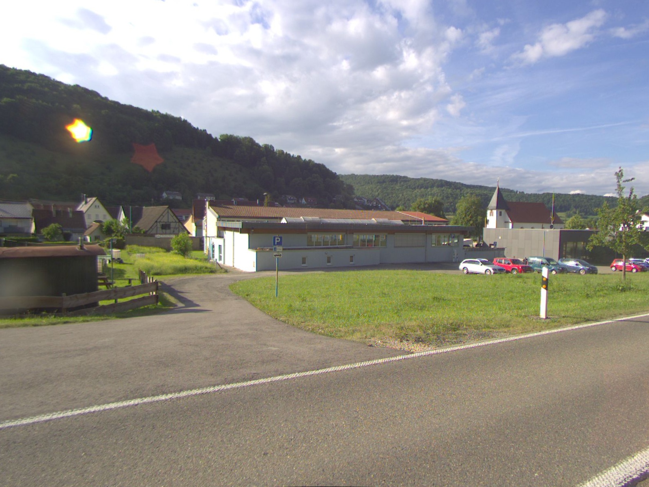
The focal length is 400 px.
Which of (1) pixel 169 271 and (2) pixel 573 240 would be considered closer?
(1) pixel 169 271

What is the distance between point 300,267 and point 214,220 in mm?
24084

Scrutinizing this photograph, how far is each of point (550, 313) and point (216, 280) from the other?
2310 centimetres

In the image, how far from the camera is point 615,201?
26.1 meters

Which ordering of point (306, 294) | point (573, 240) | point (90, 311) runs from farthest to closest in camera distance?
point (573, 240) → point (306, 294) → point (90, 311)

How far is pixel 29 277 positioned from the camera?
1188cm

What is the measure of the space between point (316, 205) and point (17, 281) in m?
63.4

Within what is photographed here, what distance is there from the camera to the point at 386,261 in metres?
48.9

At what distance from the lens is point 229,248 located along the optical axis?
165 feet

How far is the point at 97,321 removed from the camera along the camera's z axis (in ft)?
30.6

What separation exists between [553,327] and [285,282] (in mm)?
18205

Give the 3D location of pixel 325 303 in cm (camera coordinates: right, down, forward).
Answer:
(3, 181, 1252)

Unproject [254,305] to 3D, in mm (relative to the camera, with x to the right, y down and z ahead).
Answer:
(-2368, 2016, 13514)

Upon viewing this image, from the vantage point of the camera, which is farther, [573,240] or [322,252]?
[573,240]

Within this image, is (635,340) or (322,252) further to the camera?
(322,252)

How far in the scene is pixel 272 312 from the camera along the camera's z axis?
11.8m

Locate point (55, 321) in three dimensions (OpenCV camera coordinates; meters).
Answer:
(-6.35, 1.76, 9.49)

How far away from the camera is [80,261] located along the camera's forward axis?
12.9 m

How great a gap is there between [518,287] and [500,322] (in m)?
11.3

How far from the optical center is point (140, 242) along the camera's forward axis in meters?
73.9

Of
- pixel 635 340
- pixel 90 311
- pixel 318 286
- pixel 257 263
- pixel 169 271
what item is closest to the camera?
pixel 635 340

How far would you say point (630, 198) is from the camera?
26.5 metres

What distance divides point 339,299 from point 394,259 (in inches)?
1471
